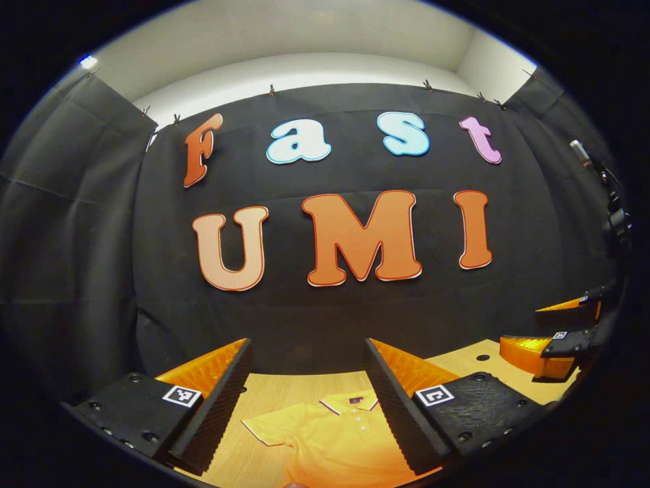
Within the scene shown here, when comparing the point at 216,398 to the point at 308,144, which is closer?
the point at 216,398

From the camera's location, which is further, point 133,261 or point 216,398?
point 133,261

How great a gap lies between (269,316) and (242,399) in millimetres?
359

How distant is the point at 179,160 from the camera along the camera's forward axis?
77.1 centimetres

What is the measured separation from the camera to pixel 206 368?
88 mm

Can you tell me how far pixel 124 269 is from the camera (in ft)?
1.89

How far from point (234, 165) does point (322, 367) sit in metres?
0.94

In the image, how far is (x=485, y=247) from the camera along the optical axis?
0.63 metres

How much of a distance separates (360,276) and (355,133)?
60.7 centimetres

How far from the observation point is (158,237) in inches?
27.89

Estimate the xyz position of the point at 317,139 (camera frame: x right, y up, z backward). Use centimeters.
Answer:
(-2.2, 45.3, -73.8)

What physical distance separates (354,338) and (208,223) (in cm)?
71.4

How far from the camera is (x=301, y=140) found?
2.427ft

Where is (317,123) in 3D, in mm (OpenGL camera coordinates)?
(-20, 548, -746)

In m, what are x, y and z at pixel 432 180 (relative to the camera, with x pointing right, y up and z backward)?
(0.398, 0.261, -0.691)

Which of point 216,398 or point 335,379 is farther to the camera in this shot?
point 335,379

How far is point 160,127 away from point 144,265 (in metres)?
0.95

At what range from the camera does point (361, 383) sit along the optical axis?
59.2 centimetres

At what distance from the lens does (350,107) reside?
2.478 feet

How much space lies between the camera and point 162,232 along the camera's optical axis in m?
0.72

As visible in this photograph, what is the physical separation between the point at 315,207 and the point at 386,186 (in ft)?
0.86
